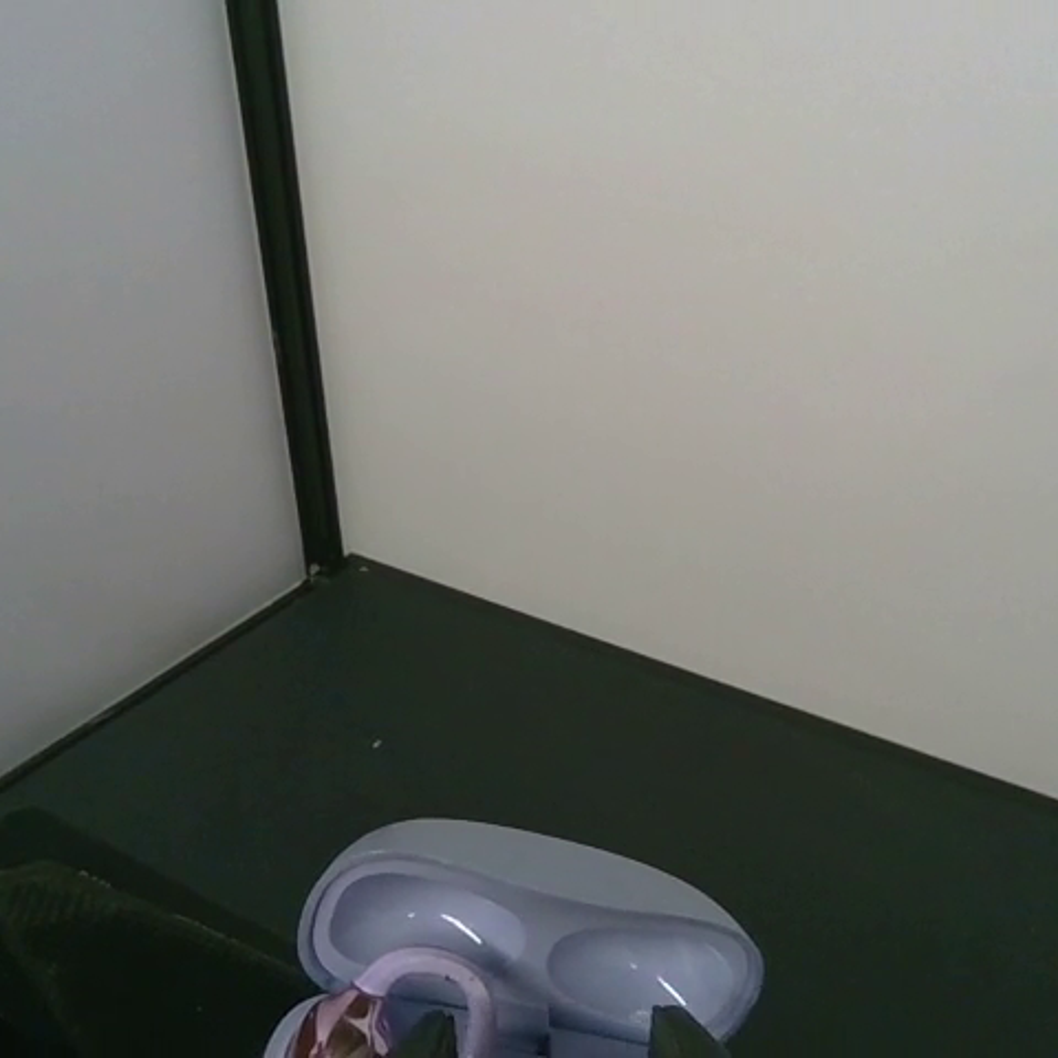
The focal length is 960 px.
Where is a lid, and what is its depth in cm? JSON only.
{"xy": [598, 942], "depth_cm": 12.3}
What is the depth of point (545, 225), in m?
0.691
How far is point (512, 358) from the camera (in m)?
0.757
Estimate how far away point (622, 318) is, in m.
0.687
